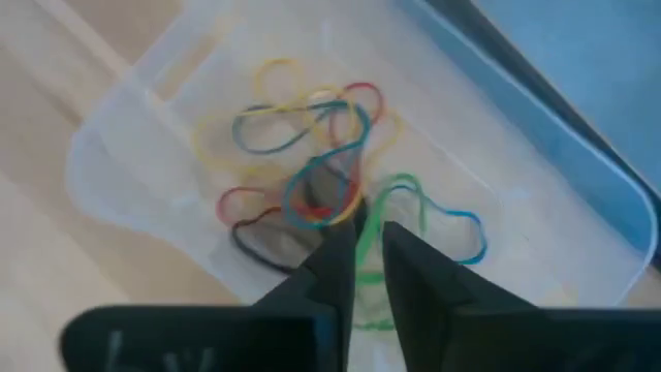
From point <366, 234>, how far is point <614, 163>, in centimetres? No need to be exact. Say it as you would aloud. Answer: sixteen centimetres
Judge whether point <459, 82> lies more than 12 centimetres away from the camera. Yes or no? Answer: yes
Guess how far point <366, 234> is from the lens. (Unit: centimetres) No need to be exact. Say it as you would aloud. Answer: nineteen centimetres
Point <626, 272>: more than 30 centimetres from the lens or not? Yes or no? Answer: no
